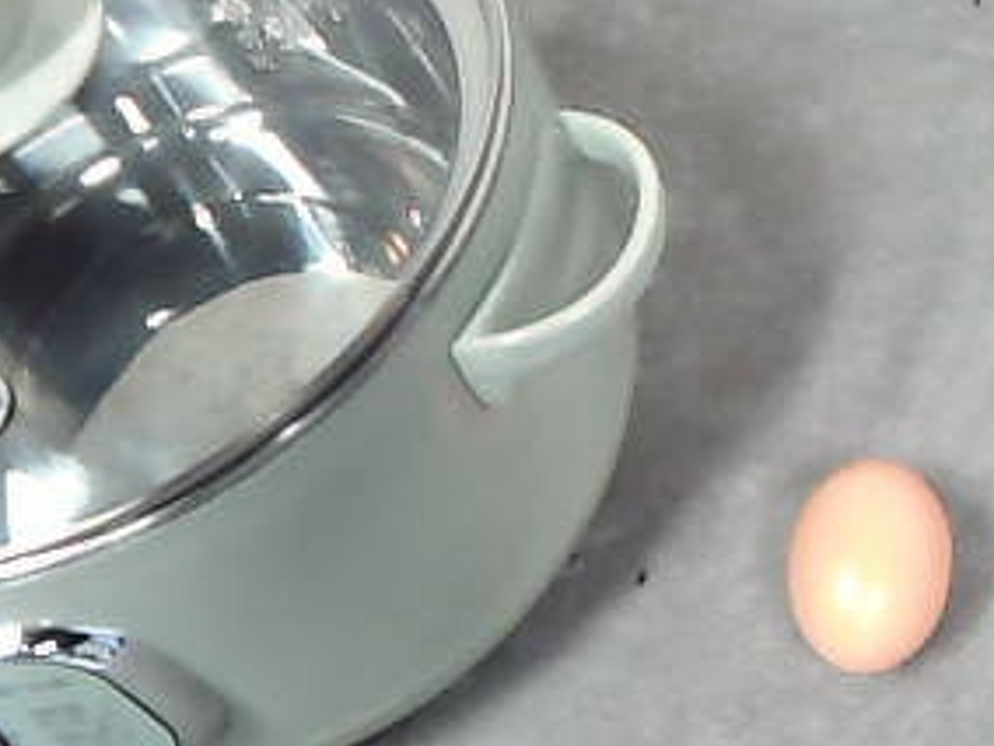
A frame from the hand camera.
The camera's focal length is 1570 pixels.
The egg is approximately 4.1 cm in width.
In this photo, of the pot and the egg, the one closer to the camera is the egg.
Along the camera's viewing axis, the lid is 45.0 cm out.
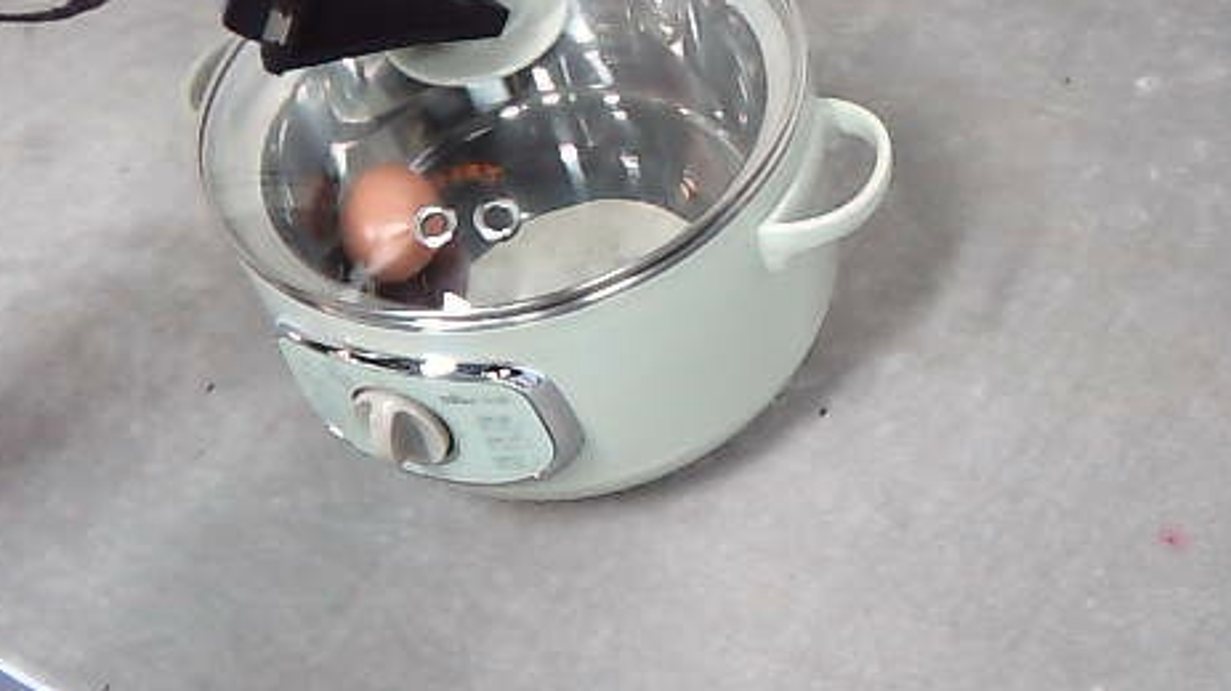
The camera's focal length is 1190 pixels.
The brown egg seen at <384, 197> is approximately 3.0 cm in width.
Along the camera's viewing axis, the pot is 56.9 cm out.
